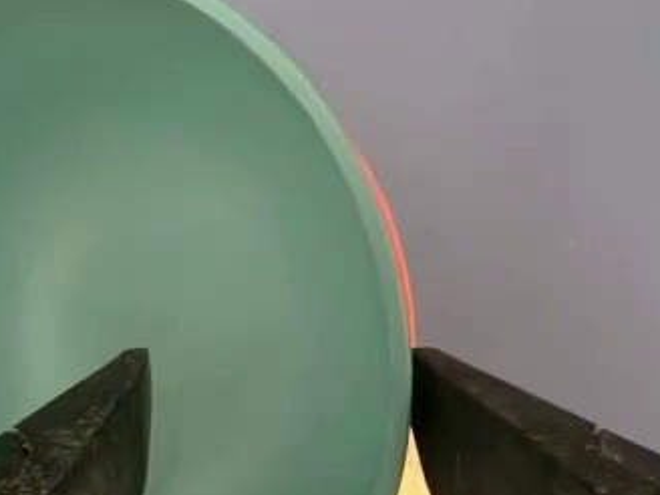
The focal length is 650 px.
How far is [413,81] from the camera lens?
41.0 cm

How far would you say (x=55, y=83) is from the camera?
14.5 centimetres

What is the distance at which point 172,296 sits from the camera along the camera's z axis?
0.552ft

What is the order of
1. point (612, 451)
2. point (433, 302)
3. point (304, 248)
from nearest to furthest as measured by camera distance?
point (612, 451)
point (304, 248)
point (433, 302)

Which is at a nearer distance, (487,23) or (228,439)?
(228,439)

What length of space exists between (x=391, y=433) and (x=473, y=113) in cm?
33.1

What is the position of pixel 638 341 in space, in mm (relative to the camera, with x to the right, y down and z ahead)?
(171, 53, 399)

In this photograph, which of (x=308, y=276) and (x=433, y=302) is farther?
(x=433, y=302)

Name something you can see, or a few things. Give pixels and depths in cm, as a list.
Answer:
- green bowl [55, 220]: 16.8 cm

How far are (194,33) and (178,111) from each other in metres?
0.025

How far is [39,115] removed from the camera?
0.496 ft

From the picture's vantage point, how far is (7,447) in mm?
65

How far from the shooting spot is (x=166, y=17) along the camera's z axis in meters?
0.124

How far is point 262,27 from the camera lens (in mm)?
412

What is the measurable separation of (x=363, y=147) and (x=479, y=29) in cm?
10.0

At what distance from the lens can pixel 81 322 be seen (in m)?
0.173

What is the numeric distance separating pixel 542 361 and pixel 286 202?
0.953 ft

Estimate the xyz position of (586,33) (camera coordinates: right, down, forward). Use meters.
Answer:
(0.148, -0.126, 0.417)
